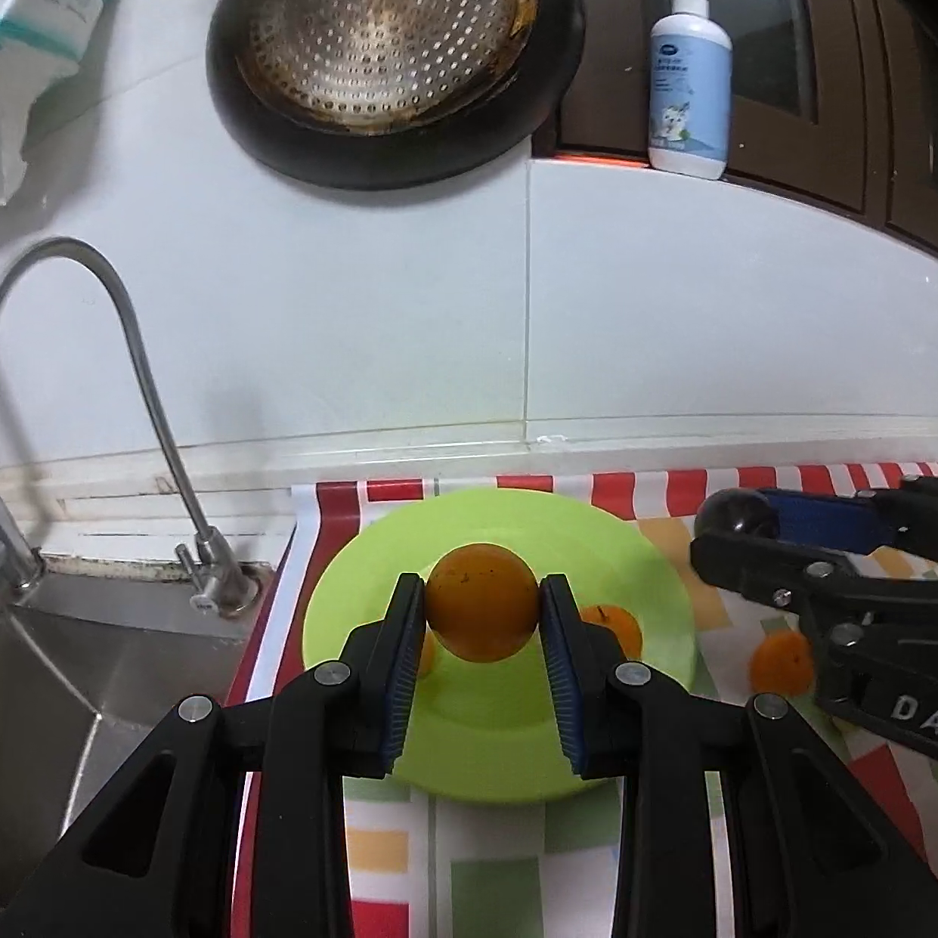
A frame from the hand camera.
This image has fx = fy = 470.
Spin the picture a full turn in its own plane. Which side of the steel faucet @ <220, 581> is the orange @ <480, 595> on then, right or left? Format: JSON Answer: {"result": "right"}
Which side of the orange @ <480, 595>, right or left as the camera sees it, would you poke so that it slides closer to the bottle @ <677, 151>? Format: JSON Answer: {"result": "left"}
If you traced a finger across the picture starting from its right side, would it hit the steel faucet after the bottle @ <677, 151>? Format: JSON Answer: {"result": "yes"}
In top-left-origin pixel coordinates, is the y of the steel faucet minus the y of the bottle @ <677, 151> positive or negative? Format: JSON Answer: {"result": "positive"}
